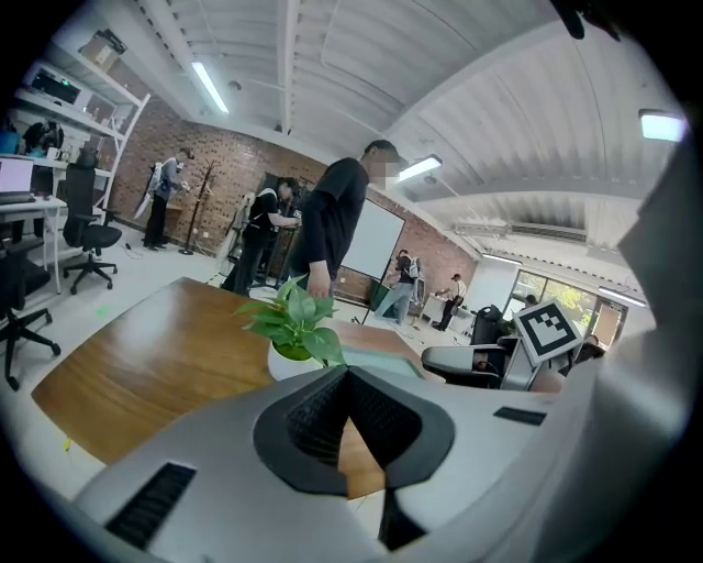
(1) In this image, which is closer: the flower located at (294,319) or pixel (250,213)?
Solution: flower located at (294,319)
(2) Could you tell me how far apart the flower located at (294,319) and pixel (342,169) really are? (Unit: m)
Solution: 0.68
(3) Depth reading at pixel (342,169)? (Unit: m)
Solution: 0.67
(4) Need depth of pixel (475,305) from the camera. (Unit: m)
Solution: 4.54
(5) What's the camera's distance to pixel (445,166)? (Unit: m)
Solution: 2.24
